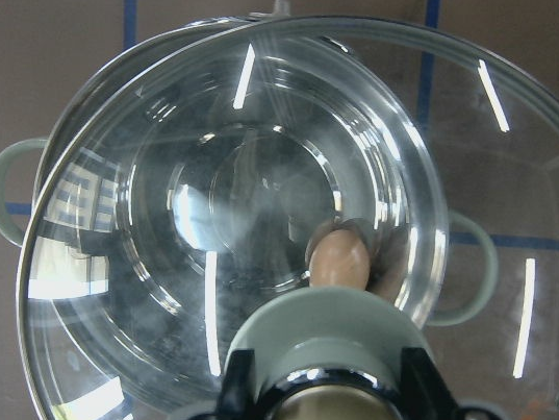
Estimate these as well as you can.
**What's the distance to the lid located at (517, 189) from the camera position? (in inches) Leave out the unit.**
15.4

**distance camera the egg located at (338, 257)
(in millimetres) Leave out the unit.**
274

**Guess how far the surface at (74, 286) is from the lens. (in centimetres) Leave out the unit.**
21.0

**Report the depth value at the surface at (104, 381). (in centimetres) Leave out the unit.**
22.3

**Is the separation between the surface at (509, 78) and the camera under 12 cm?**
no

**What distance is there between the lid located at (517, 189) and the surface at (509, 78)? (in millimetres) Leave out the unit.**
259

